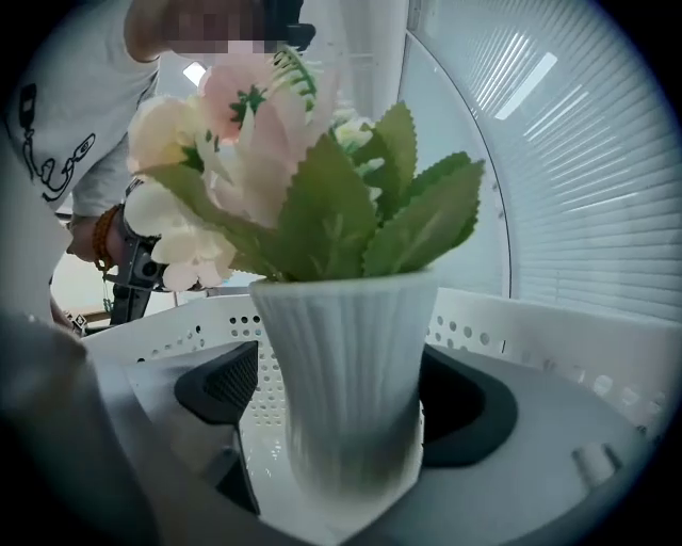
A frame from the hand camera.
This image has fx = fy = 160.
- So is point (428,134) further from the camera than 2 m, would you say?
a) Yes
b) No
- b
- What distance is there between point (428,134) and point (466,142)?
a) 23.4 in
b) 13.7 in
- b
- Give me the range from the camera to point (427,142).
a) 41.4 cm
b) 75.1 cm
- b
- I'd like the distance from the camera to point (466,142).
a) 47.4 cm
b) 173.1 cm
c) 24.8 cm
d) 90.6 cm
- a
